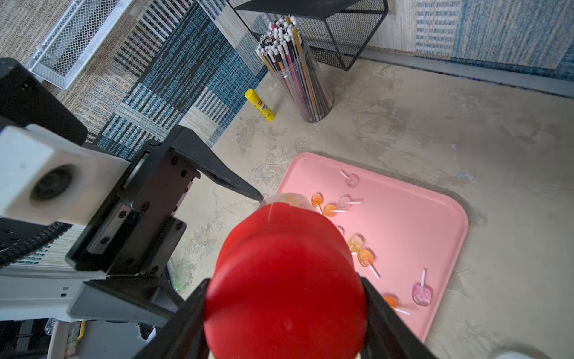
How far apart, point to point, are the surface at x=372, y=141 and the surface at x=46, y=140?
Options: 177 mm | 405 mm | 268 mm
405 mm
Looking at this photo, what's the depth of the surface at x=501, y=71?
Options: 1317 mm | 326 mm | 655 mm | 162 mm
326 mm
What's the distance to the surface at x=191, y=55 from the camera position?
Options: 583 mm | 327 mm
583 mm
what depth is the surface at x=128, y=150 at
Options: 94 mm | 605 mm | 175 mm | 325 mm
605 mm
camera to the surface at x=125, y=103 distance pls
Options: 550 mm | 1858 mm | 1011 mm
550 mm
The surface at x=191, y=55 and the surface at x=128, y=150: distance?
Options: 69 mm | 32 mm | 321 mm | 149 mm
321 mm
